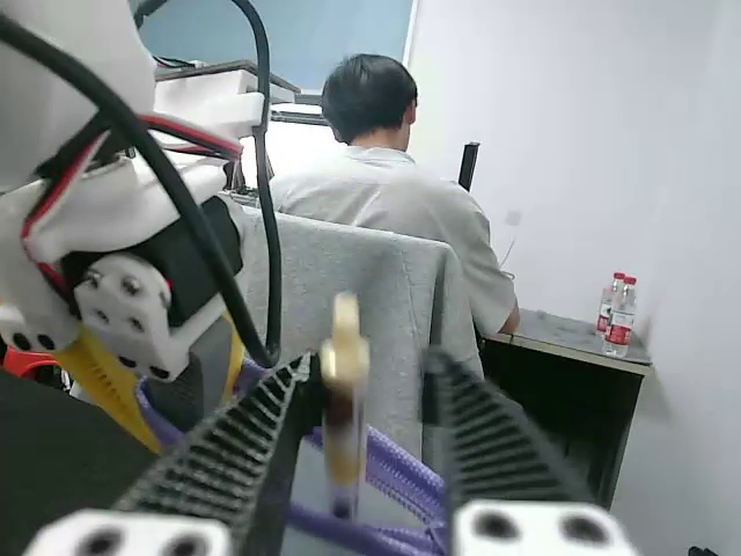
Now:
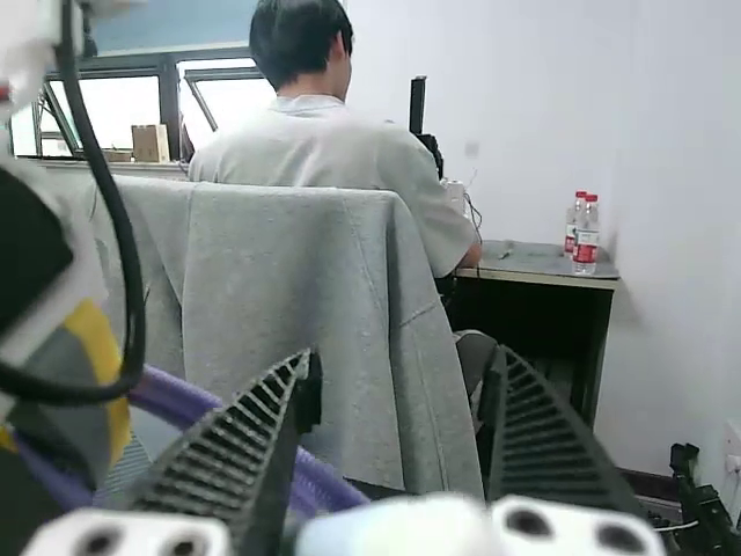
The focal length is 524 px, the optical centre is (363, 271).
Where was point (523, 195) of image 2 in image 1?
[560, 269]
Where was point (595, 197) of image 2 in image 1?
[634, 280]
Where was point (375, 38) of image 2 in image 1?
[434, 103]
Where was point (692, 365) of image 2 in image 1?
[717, 465]
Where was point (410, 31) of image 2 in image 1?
[468, 100]
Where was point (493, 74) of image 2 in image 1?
[544, 150]
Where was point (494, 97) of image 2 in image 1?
[542, 171]
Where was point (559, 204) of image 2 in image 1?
[596, 284]
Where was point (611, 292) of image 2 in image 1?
[641, 377]
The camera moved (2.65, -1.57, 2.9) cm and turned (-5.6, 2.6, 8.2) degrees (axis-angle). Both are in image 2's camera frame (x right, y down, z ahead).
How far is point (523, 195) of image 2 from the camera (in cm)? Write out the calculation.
Same point in image 1: (560, 269)
Lens distortion: small
With the camera's turn undone = (560, 269) rotated by (5.6, -2.6, -8.2) degrees = (529, 192)
Disparity in x = 529 - 523 = 6 px, too small to triangulate
Depth by eye ≈ 186.1 cm
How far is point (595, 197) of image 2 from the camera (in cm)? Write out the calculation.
Same point in image 1: (634, 280)
Lens distortion: small
With the camera's turn undone = (634, 280) rotated by (5.6, -2.6, -8.2) degrees = (601, 193)
Disparity in x = 601 - 595 = 6 px, too small to triangulate
Depth by eye ≈ 156.9 cm
